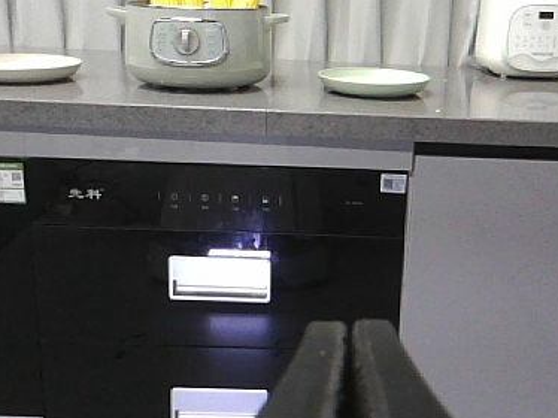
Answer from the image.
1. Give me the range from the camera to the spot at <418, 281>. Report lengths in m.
Roughly 1.192 m.
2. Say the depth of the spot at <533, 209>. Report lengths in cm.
Roughly 112.7 cm.
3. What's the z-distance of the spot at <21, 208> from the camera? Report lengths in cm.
Roughly 121.7 cm.
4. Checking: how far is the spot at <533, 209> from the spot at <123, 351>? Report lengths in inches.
Roughly 28.2 in.
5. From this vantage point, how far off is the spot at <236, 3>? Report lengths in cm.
Roughly 129.2 cm.
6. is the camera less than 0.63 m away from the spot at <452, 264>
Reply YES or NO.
NO.
